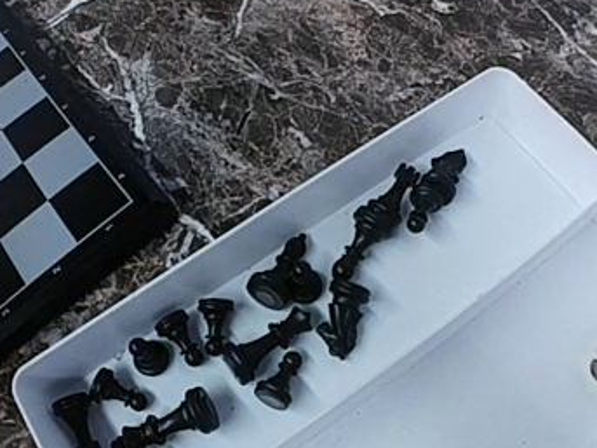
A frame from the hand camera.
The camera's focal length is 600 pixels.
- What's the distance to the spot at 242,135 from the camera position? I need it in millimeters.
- roughly 306 mm
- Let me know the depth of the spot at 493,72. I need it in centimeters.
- roughly 26.8 cm
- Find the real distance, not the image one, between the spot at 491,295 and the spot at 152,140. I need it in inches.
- roughly 7.4 in
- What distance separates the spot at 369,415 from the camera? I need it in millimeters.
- roughly 233 mm
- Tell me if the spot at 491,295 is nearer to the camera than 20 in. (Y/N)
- Y
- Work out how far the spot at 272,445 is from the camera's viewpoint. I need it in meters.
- roughly 0.230 m
